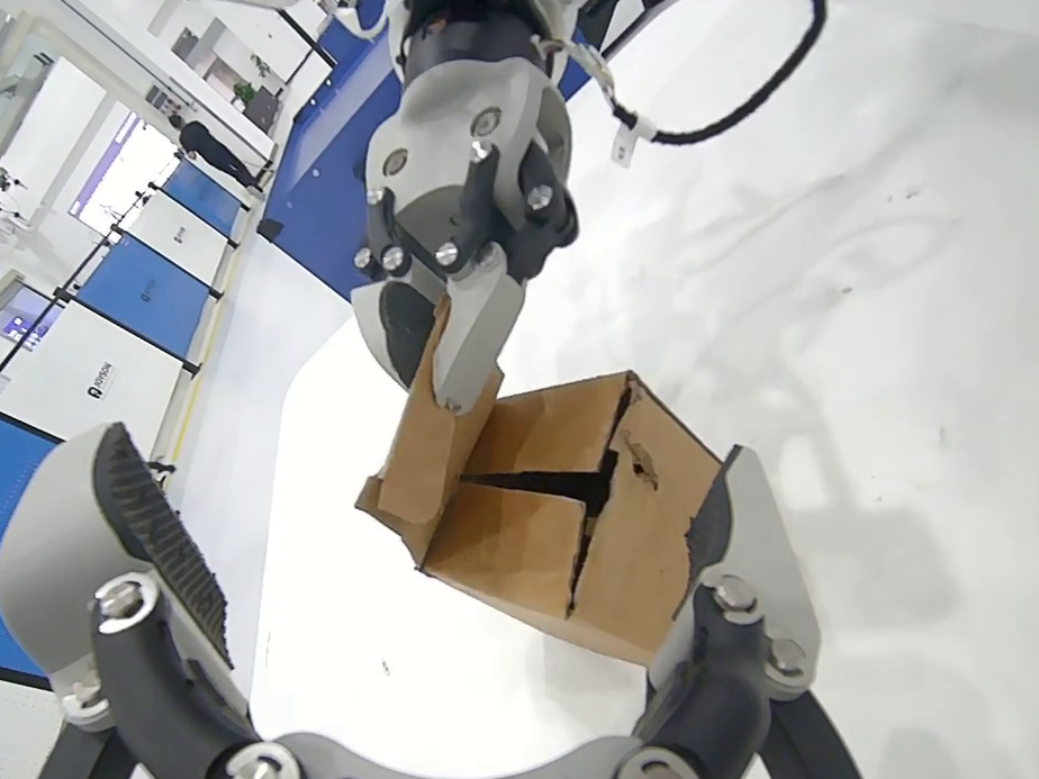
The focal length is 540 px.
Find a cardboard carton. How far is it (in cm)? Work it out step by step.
Position in the image: (558, 505)
Endpoints: (495, 606), (594, 378)
Apparent span = √((594 - 495)² + (606 - 378)²) = 249 px
Actual span ≈ 8.5 cm
Distance = focal length · actual span / apparent span = 540 · 8.5 / 249 = 18.4 cm
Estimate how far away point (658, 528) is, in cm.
17.9
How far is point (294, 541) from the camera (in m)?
0.469
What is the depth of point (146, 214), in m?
5.101
